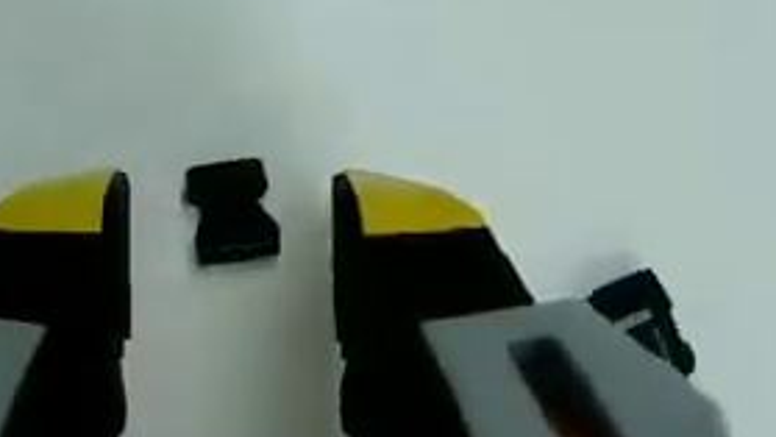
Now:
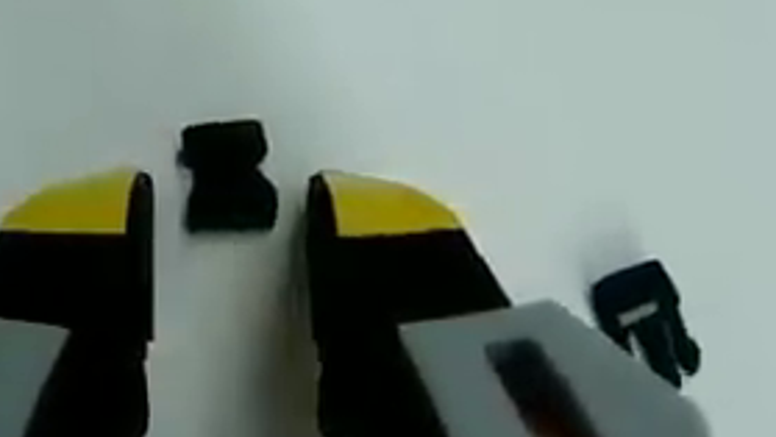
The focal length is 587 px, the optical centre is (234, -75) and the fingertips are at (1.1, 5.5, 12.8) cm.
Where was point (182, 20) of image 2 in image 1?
[177, 55]
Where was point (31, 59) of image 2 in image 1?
[34, 100]
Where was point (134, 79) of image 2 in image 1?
[134, 114]
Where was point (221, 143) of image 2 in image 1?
[224, 181]
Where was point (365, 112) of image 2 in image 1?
[361, 135]
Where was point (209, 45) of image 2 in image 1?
[203, 76]
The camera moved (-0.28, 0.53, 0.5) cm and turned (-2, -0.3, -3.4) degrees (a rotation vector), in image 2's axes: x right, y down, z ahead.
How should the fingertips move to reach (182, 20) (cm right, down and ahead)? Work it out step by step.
Match in image 1: (177, 55)
Lens distortion: too large to triangulate
Depth ≈ 19.1 cm
Right of the camera = (x − centre x) × depth ÷ focal length = (182 − 234) × 19.1 ÷ 587 = -1.7 cm
Down from the camera = (y − centre y) × depth ÷ focal length = (20 − (-75)) × 19.1 ÷ 587 = 3.1 cm
Offset = (right, down, depth) − fingertips = (-1.7, 3.1, 19.1) − (1.1, 5.5, 12.8) = (-2.8, -2.4, 6.3) cm
Would the fingertips close on that exact spot? no
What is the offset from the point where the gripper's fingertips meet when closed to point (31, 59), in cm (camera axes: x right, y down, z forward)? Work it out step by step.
Match in image 1: (34, 100)
Lens distortion: too large to triangulate
Depth ≈ 17.2 cm
Right of the camera ≈ -6.3 cm
Down from the camera ≈ 4.2 cm
Offset = (right, down, depth) − fingertips = (-6.3, 4.2, 17.2) − (1.1, 5.5, 12.8) = (-7.4, -1.3, 4.4) cm
Would the fingertips close on that exact spot? no
